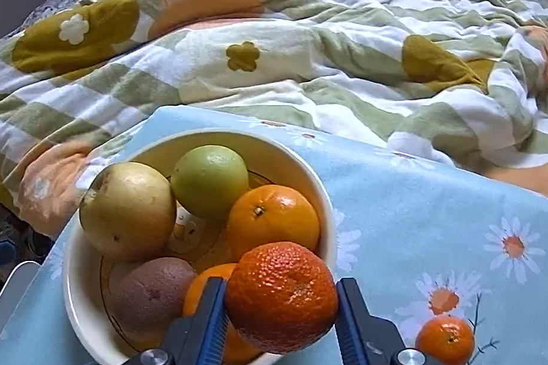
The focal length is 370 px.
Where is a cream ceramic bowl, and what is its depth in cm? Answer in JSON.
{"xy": [196, 241], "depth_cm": 26.8}
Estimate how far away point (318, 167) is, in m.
0.30
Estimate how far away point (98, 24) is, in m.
0.70
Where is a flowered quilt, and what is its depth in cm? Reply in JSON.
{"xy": [374, 42], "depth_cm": 61.4}
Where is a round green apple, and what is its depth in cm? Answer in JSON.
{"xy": [210, 179], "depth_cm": 24.2}
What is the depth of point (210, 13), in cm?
73.4
